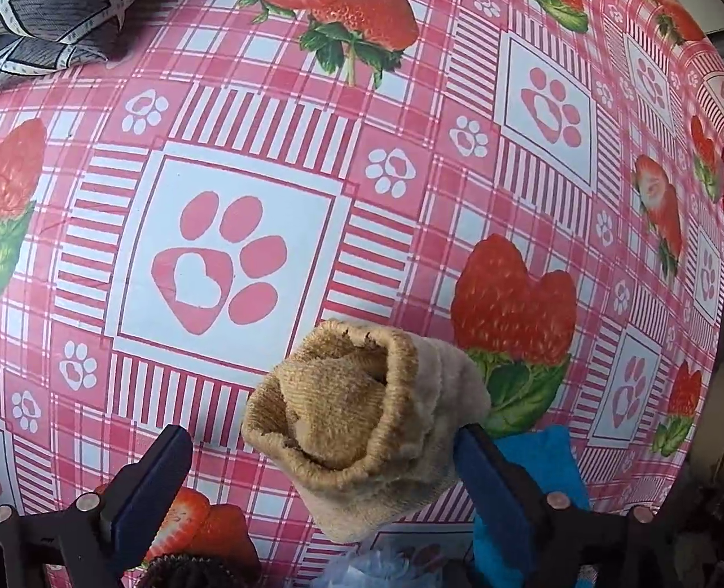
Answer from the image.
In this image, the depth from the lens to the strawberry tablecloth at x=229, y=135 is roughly 4.0 inches.
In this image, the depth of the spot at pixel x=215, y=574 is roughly 3.8 inches.
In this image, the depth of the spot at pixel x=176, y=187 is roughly 3.9 inches.
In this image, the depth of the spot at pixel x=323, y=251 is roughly 4.4 inches.
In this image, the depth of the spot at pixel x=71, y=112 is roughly 3.3 inches.
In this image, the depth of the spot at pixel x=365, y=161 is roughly 4.5 inches.
